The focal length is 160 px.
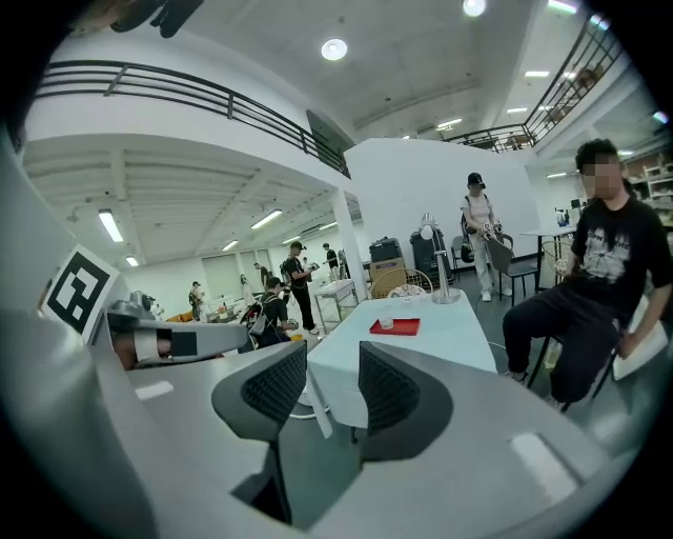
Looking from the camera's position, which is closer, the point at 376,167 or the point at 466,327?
the point at 466,327

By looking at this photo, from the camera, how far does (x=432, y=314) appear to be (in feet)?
2.05

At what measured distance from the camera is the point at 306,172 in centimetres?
229.0

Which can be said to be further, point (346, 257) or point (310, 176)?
point (346, 257)

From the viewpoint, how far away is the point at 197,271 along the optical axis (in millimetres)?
4728

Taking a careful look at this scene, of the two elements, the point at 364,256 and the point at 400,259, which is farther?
the point at 364,256

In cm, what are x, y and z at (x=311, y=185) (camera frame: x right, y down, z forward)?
(-41.7, -144.7, 271.1)

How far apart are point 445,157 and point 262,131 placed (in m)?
3.39

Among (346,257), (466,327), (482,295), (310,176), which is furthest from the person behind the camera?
(346,257)

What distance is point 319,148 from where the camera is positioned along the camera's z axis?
3.20m

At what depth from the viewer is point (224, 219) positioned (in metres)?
2.93

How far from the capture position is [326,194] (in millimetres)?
3688

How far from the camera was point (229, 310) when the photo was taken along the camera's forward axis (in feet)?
7.25

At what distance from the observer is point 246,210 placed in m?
3.34

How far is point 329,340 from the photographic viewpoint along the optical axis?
2.182 ft

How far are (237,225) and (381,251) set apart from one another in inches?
151.77

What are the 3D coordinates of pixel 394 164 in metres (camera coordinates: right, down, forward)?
(1.339, -2.246, 3.097)

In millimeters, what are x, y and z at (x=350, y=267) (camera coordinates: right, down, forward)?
(316, 47, 3160)

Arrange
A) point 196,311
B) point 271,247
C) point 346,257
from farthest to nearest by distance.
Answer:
point 271,247 > point 196,311 > point 346,257

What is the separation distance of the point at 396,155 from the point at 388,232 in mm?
1774

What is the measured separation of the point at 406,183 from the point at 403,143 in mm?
969

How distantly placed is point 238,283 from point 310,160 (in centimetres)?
532.5

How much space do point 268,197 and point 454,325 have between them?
3.64m
